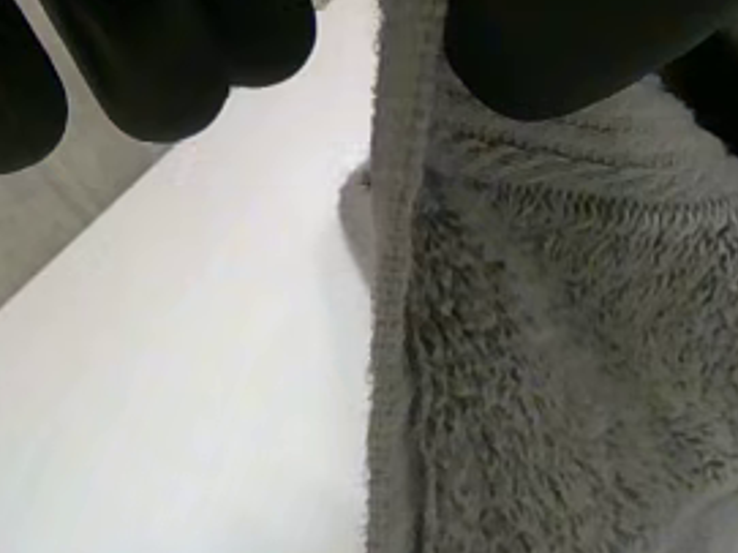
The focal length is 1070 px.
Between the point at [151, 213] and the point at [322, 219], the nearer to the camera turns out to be the point at [322, 219].
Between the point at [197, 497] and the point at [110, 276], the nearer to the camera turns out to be the point at [197, 497].
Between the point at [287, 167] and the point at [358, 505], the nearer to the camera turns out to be the point at [358, 505].
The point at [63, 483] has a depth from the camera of nineteen inches.
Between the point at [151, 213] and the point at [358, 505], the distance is fourteen inches.
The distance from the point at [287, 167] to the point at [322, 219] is three inches.
